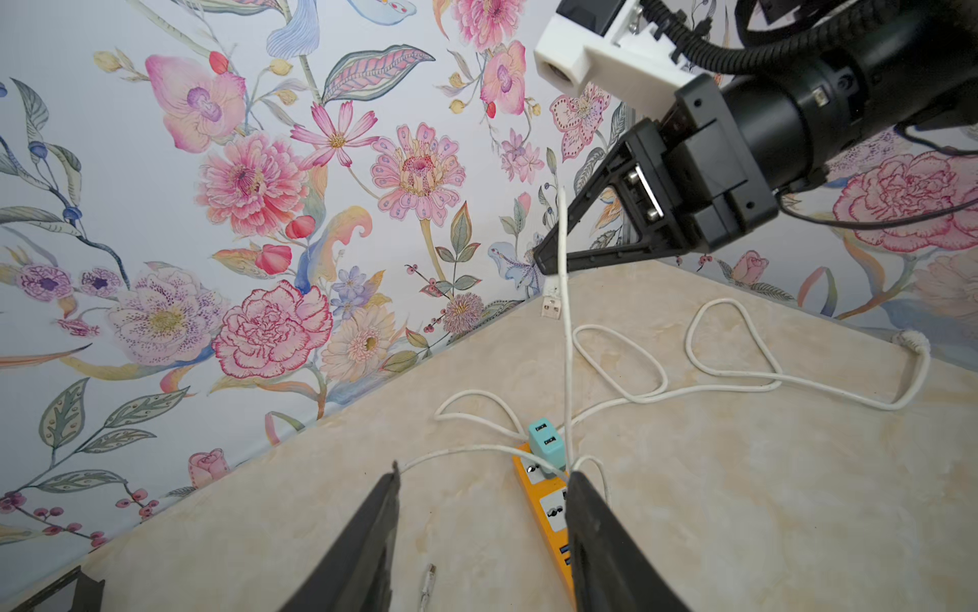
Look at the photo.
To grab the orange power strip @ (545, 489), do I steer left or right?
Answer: right
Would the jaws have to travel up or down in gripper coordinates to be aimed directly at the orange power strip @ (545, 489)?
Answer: down
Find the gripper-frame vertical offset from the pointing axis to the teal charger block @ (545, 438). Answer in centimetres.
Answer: 20.3 centimetres down
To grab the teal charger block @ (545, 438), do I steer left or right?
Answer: right
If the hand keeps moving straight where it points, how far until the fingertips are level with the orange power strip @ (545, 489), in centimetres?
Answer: roughly 17.8 centimetres
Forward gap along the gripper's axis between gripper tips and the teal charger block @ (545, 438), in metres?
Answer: roughly 0.202 metres
